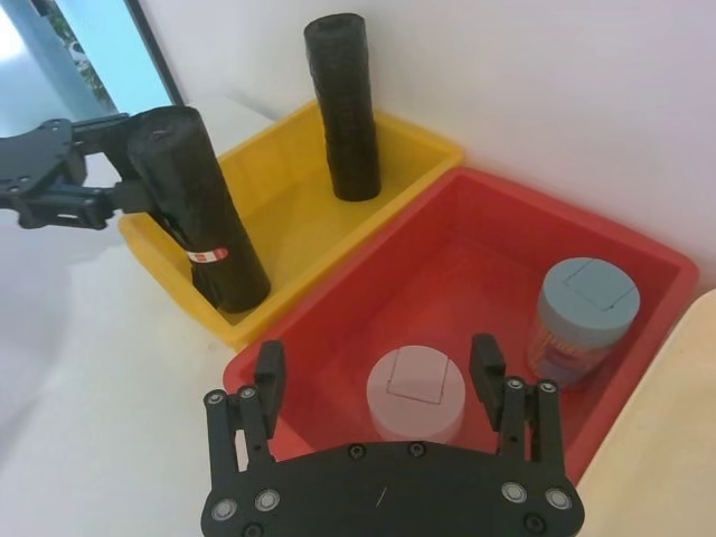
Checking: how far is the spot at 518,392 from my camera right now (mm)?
approx. 146 millimetres
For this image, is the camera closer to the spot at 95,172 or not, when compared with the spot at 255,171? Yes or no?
no
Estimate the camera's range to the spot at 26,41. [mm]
approx. 1902 millimetres
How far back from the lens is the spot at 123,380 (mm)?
approx. 342 millimetres
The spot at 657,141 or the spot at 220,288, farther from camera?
the spot at 220,288
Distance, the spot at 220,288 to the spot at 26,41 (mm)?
approx. 2297 millimetres
